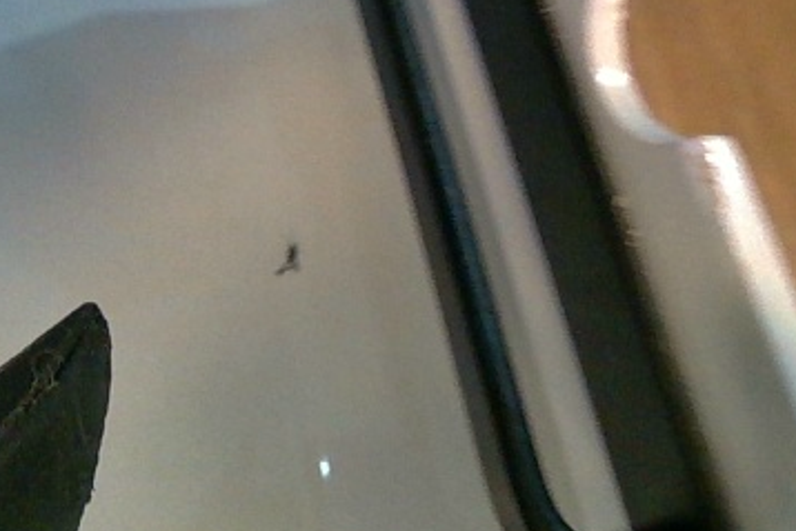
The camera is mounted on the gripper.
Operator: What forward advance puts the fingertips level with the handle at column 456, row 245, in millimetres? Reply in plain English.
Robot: Measured along the approach axis, the fingertips are short of the handle at column 456, row 245 by 60 millimetres.
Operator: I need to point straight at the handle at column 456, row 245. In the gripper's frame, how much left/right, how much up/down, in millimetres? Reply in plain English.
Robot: To center the handle at column 456, row 245 on the tool axis, the gripper moves 2 millimetres right and 31 millimetres down.
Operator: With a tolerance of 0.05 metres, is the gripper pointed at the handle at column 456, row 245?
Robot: yes
